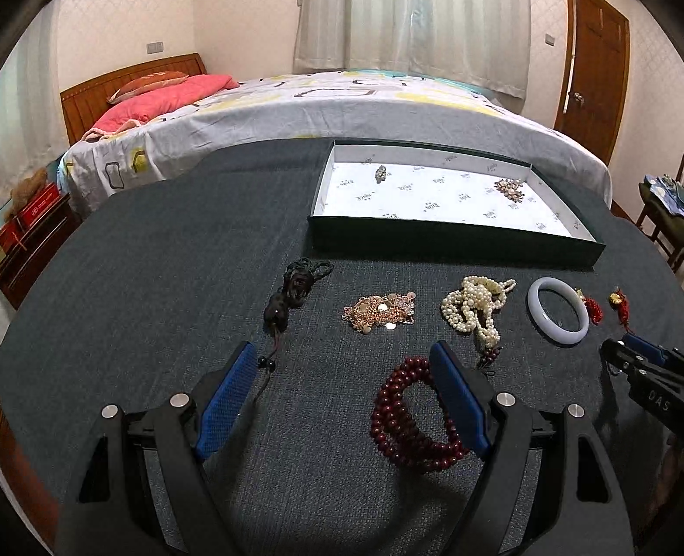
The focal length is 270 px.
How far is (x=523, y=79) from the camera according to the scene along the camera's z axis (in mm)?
1179

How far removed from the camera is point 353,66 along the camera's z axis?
1393 millimetres

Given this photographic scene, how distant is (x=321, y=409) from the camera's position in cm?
13.9

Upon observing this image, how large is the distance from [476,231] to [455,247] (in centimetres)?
2.4

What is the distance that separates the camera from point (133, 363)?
0.494ft

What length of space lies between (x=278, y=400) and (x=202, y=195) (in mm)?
299

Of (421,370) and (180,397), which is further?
(421,370)

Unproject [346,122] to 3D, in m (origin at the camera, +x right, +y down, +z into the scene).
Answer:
(0.008, -0.333, 0.509)

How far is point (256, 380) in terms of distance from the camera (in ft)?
0.493

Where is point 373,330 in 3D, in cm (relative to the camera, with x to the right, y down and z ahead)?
(2.1, 3.5, 17.6)

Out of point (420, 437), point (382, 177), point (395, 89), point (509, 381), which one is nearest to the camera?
point (420, 437)

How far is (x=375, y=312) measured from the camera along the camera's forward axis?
0.182 meters

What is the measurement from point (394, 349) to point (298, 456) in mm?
87

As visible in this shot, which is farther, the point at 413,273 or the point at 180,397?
the point at 413,273

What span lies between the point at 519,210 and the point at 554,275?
0.116m

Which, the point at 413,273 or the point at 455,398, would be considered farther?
the point at 413,273

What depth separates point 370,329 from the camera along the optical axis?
17.6 centimetres

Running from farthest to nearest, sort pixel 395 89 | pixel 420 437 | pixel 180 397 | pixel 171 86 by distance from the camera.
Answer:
pixel 171 86, pixel 395 89, pixel 420 437, pixel 180 397

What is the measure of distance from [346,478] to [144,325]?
0.188 meters

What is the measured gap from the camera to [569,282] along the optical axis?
200mm

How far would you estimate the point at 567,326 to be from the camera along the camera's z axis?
0.541ft

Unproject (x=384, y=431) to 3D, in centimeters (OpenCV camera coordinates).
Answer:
(2.3, 8.3, 12.7)

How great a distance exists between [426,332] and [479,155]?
0.318 m
